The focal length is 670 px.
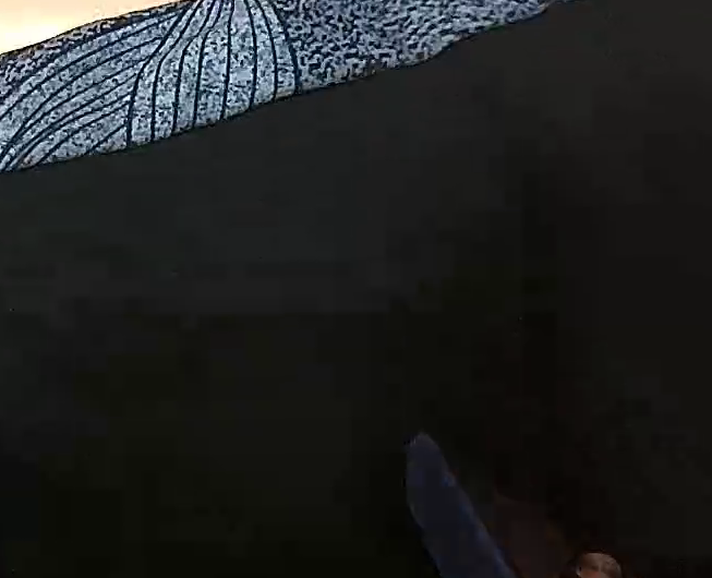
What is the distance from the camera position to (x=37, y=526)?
0.102 m

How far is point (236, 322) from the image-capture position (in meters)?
0.115

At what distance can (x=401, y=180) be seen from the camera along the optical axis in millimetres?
126

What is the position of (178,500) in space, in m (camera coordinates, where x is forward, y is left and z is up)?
(0.107, 0.029, -0.036)

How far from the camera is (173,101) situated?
0.404ft

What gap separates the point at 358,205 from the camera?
0.123m

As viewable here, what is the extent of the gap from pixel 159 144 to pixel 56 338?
1.62 inches

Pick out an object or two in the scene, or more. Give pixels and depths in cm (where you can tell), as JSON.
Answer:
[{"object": "pants", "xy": [290, 296], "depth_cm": 11.8}, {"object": "blue patterned band", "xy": [137, 77]}]

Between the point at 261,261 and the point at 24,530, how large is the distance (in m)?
0.064

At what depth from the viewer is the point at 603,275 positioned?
12.4 cm

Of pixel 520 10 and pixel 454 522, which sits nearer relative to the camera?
pixel 454 522

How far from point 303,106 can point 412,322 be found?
46mm

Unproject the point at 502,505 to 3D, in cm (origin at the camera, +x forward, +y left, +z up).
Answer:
(9.5, -2.3, -3.2)

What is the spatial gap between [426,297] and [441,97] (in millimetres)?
40

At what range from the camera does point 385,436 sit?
116 mm

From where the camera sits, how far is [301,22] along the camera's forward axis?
0.126 meters
